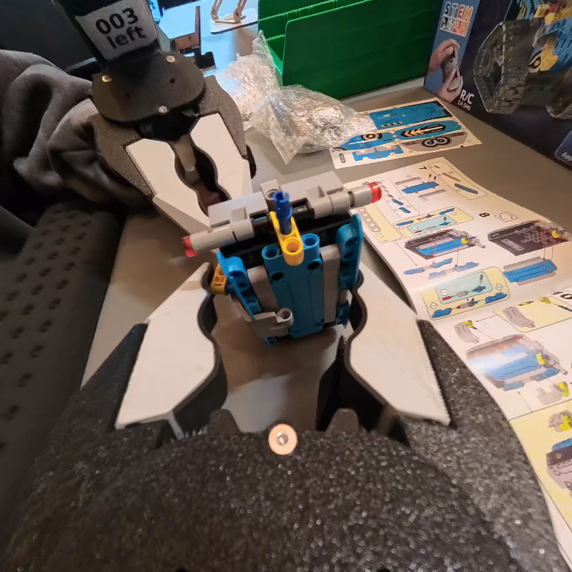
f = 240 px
Camera distance of pixel column 327, row 13, in centimeters?
29.7 centimeters
Camera distance of pixel column 377, row 524, in centimeters?
4.0 centimeters
Camera distance of pixel column 110, row 242, in centimeters?
26.4 centimeters
